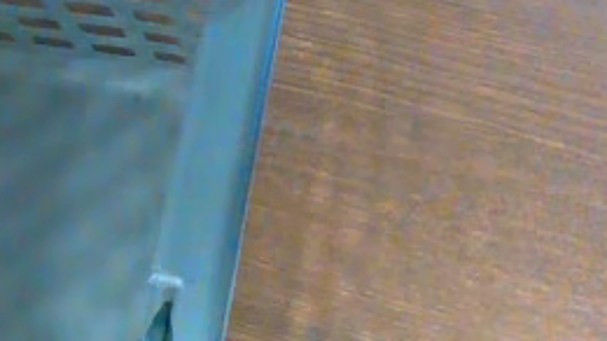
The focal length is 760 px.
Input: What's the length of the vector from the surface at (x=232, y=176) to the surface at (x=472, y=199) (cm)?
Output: 30.9 cm
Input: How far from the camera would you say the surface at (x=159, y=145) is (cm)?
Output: 40.8 cm
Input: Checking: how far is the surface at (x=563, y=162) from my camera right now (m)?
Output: 0.435 m
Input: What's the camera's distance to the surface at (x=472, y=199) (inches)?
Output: 17.1 in
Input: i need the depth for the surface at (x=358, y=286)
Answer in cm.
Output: 42.7 cm
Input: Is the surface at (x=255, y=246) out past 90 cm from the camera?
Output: No
